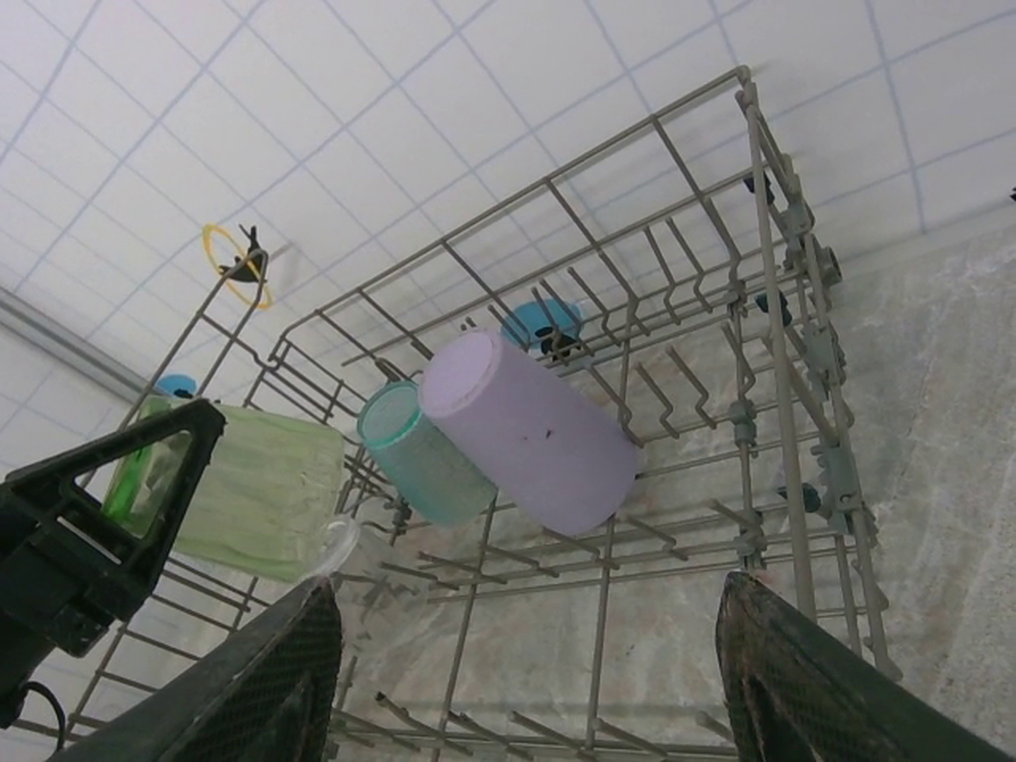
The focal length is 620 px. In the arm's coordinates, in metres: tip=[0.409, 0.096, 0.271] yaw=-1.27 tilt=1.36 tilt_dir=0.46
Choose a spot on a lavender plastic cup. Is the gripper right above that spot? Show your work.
Lavender plastic cup: at (532, 429)
Going straight down, the gripper lands: below the picture
Error right in the picture ≈ -0.096 m
Error up in the picture ≈ 0.198 m
Picture right, in the arm's axes = (cos(yaw), sin(yaw)) = (cos(-1.27), sin(-1.27)) = (0.296, -0.955)
Picture up, in the arm's axes = (-sin(yaw), cos(yaw)) = (0.955, 0.296)
Move = error right * picture right + error up * picture up = -0.096 * (0.296, -0.955) + 0.198 * (0.955, 0.296) = (0.161, 0.150) m
Goal = tip + move = (0.409, 0.096) + (0.161, 0.150) = (0.570, 0.246) m
Length of the move = sqrt(0.161^2 + 0.150^2) = 0.220 m
Lined up (within 0.02 m)? 0.220 >= 0.02, so no
